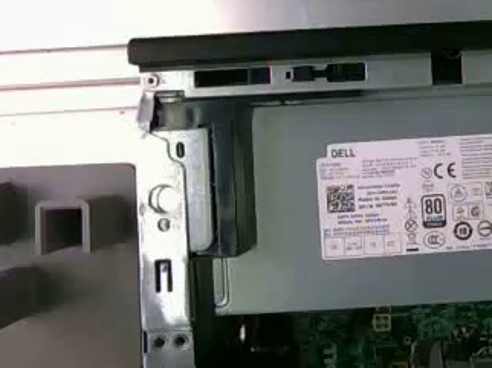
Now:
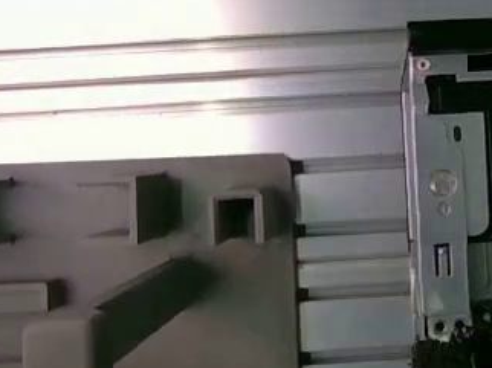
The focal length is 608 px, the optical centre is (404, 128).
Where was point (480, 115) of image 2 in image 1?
[204, 131]
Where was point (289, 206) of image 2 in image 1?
[133, 216]
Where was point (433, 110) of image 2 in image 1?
[157, 126]
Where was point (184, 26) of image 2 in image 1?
[32, 36]
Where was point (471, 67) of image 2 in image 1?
[198, 83]
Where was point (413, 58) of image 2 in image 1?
[141, 74]
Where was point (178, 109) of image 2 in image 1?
[26, 118]
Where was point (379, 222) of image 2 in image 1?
hidden
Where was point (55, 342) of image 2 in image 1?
out of view
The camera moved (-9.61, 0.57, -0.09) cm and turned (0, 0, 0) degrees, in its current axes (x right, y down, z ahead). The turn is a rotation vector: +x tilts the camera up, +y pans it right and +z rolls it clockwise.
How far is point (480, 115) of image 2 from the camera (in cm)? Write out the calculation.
Match in image 1: (204, 131)
Lens distortion: small
With the camera's turn undone = (204, 131) rotated by (0, 0, 0) degrees = (204, 131)
Parallax in x = 204 - 480 = -276 px
Pixels from centre = 204 - 404 = -200 px
Depth = (focal length * move right - pixels from centre * move ahead) / parallax = (608 * (-9.61) - (-200) * (-0.09)) / (-276) = (-5842.88 - 18) / (-276) = -5860.88 / (-276) = 21.2 cm
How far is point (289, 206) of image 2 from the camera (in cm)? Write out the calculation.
Match in image 1: (133, 216)
Lens distortion: small
With the camera's turn undone = (133, 216) rotated by (0, 0, 0) degrees = (133, 216)
Parallax in x = 133 - 289 = -156 px
Pixels from centre = 133 - 404 = -271 px
Depth = (focal length * move right - pixels from centre * move ahead) / parallax = (608 * (-9.61) - (-271) * (-0.09)) / (-156) = (-5842.88 - 24.39) / (-156) = -5867.27 / (-156) = 37.6 cm
